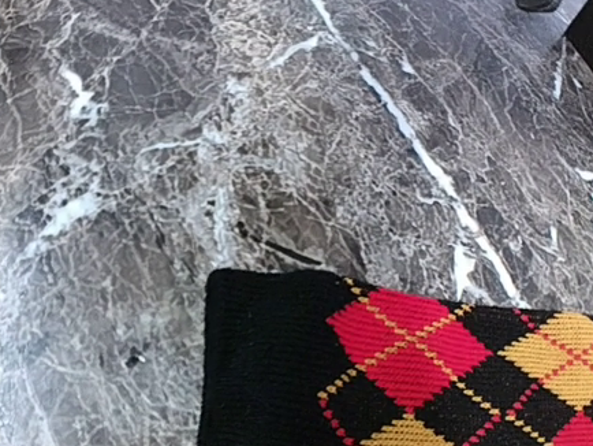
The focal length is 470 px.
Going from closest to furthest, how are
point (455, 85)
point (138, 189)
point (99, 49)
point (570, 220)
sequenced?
point (138, 189)
point (99, 49)
point (570, 220)
point (455, 85)

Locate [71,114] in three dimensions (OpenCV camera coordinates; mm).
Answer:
(-72, -37, 137)

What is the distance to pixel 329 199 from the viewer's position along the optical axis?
0.147 meters

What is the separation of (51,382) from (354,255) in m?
0.091

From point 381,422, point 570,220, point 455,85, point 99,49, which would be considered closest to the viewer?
point 381,422

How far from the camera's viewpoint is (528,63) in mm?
240

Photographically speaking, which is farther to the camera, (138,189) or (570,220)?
(570,220)

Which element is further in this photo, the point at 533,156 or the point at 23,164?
the point at 533,156

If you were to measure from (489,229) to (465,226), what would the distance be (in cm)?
1.2

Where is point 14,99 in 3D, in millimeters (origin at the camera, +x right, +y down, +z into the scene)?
(-94, -44, 135)

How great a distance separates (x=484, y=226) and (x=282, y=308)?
3.40 inches

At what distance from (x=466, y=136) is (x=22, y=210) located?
16.6 centimetres

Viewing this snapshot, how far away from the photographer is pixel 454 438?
11.2cm

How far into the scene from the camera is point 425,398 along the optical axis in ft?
0.382

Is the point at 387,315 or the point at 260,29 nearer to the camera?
the point at 387,315

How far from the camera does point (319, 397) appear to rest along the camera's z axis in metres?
0.109

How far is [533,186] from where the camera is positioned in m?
0.183

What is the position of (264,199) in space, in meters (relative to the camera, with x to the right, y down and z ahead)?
(-0.010, -0.007, 0.141)

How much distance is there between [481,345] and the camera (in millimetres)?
130

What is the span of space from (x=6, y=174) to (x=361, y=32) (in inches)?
6.29

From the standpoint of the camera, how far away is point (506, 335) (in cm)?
13.3

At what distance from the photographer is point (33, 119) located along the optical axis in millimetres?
133

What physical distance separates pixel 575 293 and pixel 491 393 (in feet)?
0.225
